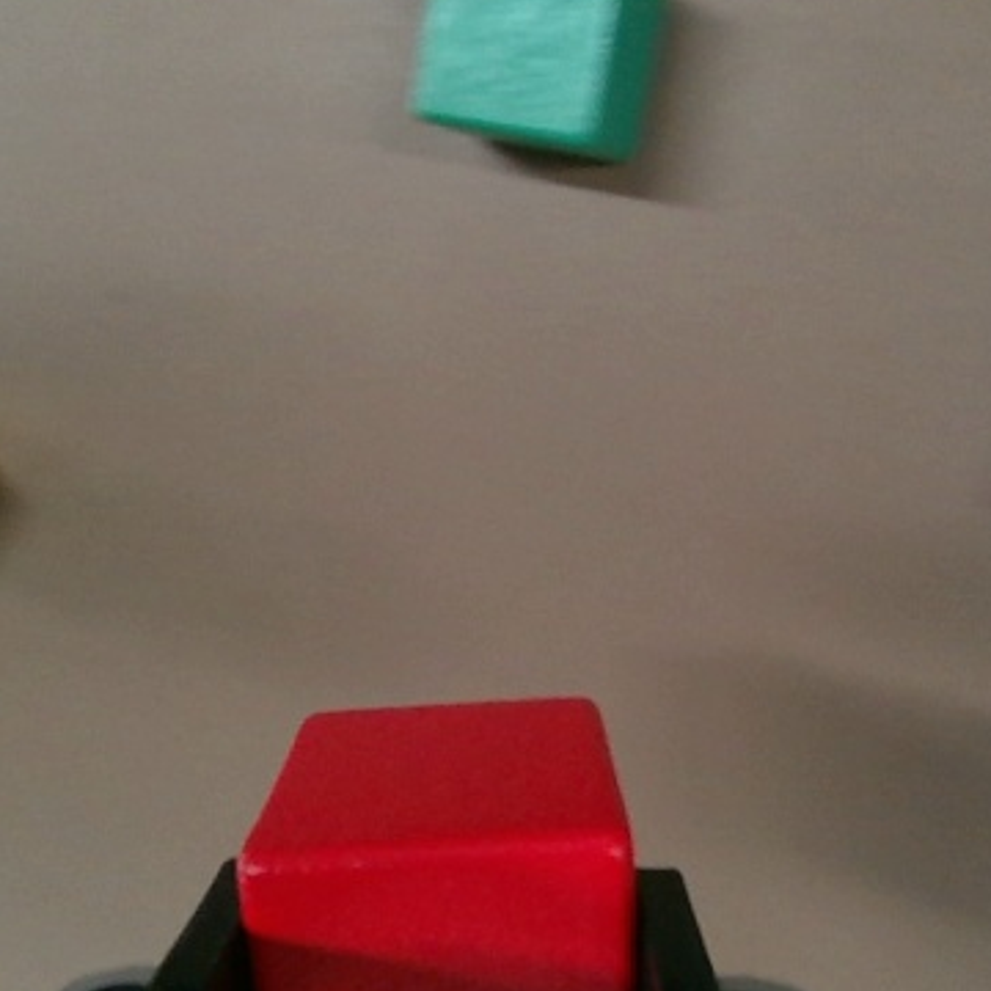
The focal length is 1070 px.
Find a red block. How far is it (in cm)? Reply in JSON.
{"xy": [436, 868], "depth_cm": 13.6}
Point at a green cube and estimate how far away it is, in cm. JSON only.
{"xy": [540, 28], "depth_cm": 26.5}
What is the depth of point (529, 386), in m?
0.340
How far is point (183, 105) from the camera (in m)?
0.351
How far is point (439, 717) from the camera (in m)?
0.181
